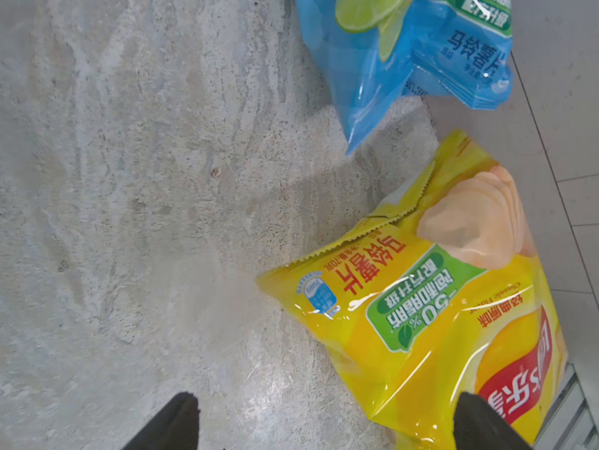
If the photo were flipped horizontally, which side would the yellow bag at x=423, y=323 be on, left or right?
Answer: left
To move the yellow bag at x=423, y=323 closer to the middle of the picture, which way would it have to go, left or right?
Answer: left
